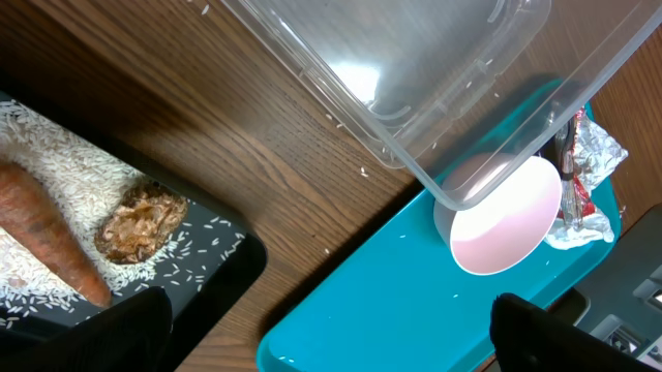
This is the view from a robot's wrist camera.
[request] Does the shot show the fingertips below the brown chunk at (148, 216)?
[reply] Yes.
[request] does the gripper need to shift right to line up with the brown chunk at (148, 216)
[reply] No.
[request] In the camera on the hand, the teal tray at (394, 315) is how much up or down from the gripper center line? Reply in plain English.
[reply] Nudge it 22.3 cm down.
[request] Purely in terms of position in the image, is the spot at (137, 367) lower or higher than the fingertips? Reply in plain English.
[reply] The spot at (137, 367) is lower in the image.
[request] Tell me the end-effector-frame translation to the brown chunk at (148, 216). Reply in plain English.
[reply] Shift 11.9 cm left, 4.1 cm down and 11.6 cm forward.
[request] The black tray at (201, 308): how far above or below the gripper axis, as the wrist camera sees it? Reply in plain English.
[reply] Should be 13.8 cm down.
